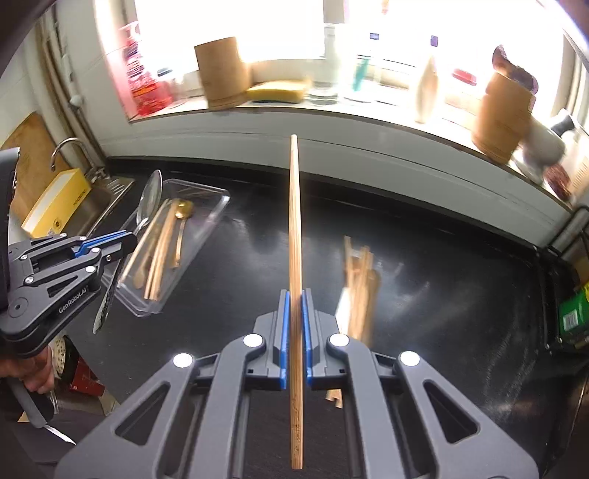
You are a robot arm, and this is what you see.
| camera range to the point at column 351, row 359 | 6.6 cm |
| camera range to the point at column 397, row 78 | 29.1 cm |
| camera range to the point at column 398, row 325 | 28.8 cm |
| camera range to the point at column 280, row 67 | 33.1 cm |
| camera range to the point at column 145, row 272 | 35.8 cm |
